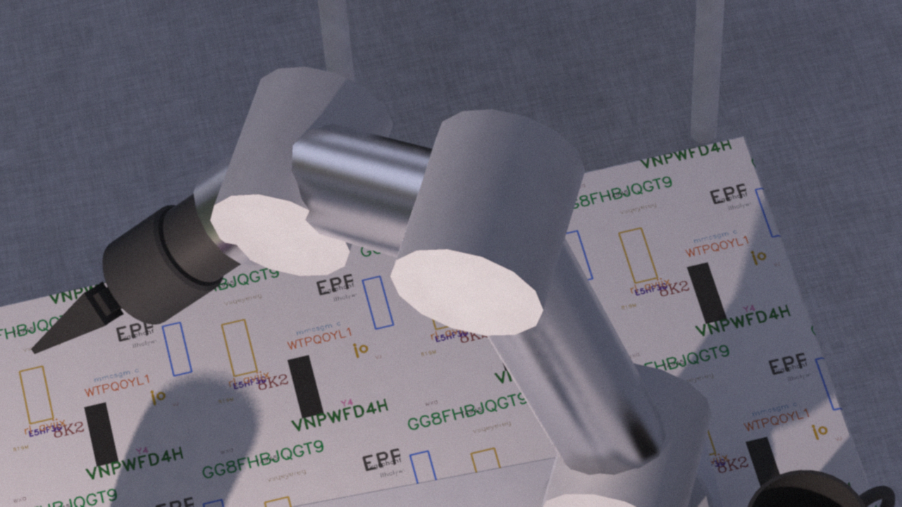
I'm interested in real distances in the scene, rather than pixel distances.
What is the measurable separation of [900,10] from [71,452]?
53.59 inches

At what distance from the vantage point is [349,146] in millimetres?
2149

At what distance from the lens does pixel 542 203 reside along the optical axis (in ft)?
6.651

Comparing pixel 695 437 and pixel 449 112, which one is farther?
pixel 449 112

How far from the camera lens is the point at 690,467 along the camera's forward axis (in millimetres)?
2271

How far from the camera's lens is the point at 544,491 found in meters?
2.379

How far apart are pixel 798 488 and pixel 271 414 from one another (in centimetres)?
41.7

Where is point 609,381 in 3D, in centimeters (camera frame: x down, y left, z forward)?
(8.7, -10.7, 216.5)

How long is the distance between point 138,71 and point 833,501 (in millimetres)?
1364

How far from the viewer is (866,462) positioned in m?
3.196

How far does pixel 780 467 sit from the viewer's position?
7.937ft

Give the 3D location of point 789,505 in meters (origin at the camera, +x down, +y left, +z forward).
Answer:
(0.185, -0.249, 2.344)

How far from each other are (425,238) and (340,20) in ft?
4.033

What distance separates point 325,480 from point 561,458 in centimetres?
24.2

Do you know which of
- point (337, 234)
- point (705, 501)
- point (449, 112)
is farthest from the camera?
point (449, 112)

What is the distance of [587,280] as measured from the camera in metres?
2.130

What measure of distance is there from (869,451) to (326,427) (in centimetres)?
91.2

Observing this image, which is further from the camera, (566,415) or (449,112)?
(449,112)

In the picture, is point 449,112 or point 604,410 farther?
point 449,112

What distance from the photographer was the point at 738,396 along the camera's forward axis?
245.3cm

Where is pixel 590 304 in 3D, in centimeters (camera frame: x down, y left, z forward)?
(3.4, -9.2, 212.2)

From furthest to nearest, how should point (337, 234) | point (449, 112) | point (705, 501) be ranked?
point (449, 112), point (705, 501), point (337, 234)

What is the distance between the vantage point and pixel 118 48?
3.496 meters
